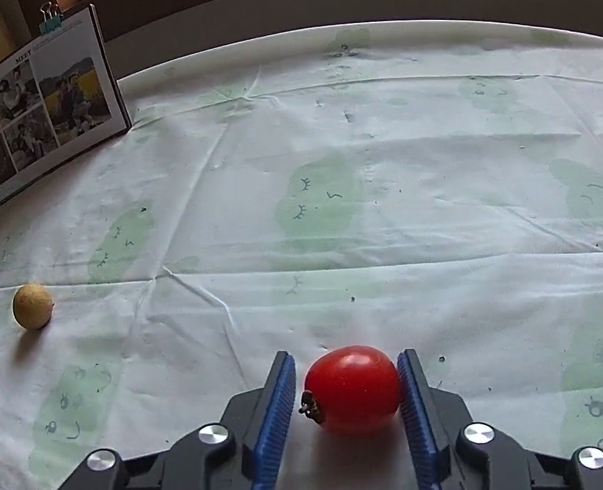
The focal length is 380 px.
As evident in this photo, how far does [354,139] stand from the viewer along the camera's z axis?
226 millimetres

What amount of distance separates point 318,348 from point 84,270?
0.156 m

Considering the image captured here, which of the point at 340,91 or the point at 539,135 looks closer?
the point at 539,135

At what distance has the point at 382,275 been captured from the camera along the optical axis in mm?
152

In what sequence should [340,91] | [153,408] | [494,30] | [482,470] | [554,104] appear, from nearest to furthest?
[482,470] < [153,408] < [554,104] < [340,91] < [494,30]

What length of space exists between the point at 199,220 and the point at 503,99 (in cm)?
21.7

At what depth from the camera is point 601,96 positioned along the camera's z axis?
214mm

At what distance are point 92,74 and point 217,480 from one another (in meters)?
0.376

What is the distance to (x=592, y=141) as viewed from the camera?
0.181 meters

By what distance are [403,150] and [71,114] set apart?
0.322 metres

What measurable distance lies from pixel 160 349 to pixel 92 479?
0.315 ft

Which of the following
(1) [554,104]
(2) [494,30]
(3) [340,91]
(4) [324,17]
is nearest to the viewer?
(1) [554,104]

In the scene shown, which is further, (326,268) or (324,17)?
(324,17)

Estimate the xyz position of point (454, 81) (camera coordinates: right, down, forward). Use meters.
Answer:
(0.114, -0.128, 0.258)

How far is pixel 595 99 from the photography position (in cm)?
21.3

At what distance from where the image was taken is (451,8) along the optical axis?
519 millimetres

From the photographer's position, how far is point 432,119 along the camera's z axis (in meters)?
0.225

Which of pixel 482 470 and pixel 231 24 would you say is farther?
pixel 231 24

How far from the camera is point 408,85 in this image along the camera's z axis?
0.867 ft

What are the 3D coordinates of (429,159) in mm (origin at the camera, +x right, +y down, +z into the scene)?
(69, -47, 197)

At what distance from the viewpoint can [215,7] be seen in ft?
1.907

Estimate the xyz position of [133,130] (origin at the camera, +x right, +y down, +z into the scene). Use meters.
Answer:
(-0.164, -0.111, 0.335)

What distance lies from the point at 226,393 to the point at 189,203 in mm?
125
